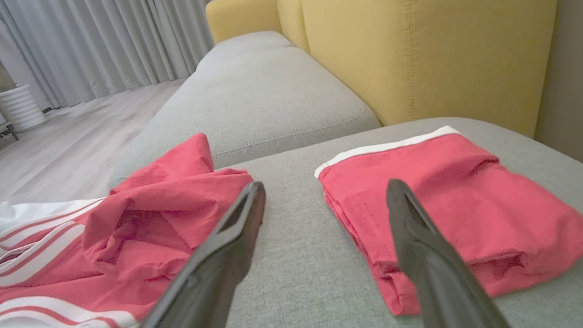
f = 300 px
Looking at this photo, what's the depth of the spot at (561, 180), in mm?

about 259 millimetres

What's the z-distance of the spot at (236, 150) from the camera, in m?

about 0.582 metres

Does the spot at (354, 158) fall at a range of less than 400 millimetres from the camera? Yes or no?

yes

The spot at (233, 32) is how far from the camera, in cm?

about 258.3 centimetres

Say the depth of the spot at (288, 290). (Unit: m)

about 0.213 metres

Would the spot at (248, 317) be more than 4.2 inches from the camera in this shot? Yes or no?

yes

